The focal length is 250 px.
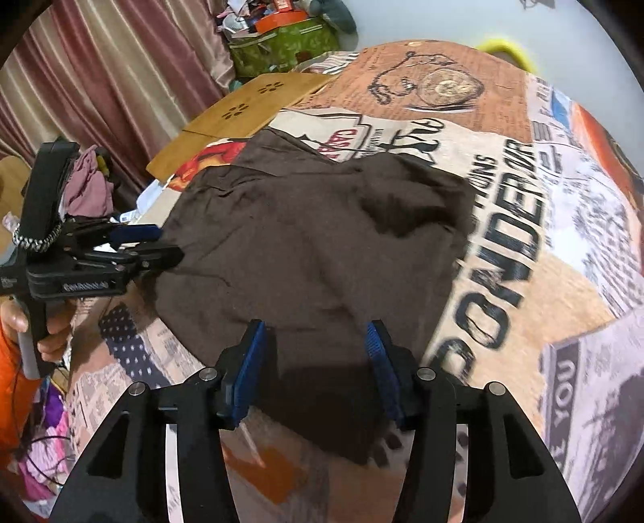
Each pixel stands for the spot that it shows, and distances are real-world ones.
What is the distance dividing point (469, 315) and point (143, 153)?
1.632 metres

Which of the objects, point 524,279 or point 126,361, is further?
point 126,361

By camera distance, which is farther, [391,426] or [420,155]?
[420,155]

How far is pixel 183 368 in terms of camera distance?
13.0 centimetres

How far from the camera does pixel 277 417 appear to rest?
0.103 m

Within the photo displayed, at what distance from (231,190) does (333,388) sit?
6.96 inches

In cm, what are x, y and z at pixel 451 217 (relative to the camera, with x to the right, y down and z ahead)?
(8.0, -2.9, 12.8)

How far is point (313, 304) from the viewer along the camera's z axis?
0.436 ft

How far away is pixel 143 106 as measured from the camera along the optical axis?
0.931 m

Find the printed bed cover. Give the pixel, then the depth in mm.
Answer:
[523,201], 128 mm

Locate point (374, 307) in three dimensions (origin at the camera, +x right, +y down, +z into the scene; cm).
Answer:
(3.1, 2.0, 12.4)

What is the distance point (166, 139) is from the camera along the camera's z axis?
44.62 inches

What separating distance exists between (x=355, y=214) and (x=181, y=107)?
155.6 centimetres

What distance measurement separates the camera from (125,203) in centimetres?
123.0

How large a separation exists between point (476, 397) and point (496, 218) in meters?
0.122

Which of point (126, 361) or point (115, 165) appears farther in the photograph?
point (115, 165)

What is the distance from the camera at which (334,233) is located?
5.74 inches

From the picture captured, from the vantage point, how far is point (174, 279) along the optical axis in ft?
0.552
